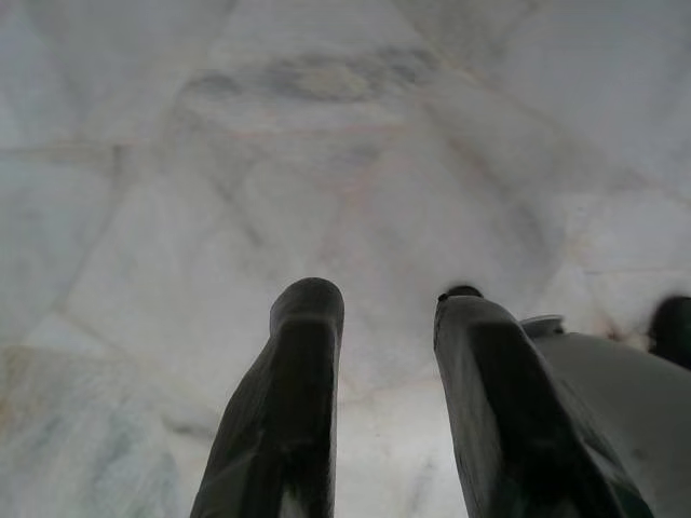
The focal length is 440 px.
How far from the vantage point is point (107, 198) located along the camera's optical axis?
0.67m

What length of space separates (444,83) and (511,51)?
0.10m

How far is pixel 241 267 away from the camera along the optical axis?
0.65 m

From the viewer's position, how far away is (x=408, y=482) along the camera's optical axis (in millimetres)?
622

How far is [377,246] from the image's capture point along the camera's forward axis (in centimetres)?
62.9

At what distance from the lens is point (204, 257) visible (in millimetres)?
653

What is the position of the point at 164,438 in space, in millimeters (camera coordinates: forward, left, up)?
(652, 278, -270)

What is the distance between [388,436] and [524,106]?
50.8 cm

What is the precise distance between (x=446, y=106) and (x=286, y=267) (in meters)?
0.33

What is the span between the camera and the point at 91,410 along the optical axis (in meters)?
0.66

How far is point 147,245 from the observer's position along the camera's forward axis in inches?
25.98

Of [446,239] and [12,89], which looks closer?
[446,239]

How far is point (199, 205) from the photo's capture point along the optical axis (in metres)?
0.65

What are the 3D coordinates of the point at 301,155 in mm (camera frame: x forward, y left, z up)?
(639, 70, 151)

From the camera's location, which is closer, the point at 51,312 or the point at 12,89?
the point at 51,312

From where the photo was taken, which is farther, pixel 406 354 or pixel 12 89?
pixel 12 89

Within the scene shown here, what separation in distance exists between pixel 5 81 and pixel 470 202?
2.706 ft

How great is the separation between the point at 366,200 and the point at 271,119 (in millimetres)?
186

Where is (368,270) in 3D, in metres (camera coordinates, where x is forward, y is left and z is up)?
(0.630, -0.028, -0.016)

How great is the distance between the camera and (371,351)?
2.060ft

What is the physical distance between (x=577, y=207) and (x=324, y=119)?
380mm
